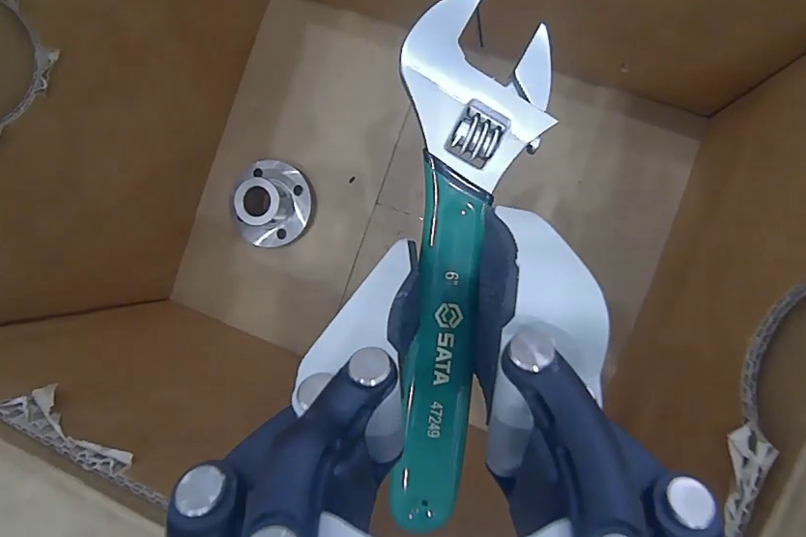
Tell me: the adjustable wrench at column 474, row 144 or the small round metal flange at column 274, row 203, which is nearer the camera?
Weighing the adjustable wrench at column 474, row 144 against the small round metal flange at column 274, row 203 for camera distance, the nearer is the adjustable wrench.

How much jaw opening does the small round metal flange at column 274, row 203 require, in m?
The physical width of the small round metal flange at column 274, row 203 comes out to 0.049 metres.

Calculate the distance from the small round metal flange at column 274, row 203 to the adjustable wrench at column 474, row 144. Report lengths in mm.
Taking depth into account, the small round metal flange at column 274, row 203 and the adjustable wrench at column 474, row 144 are 199 millimetres apart.

